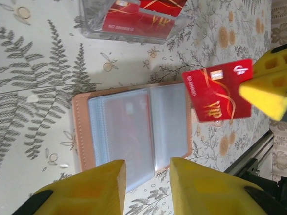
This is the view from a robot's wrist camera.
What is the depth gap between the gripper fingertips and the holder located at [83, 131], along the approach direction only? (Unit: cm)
roughly 6 cm
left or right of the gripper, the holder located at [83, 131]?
left
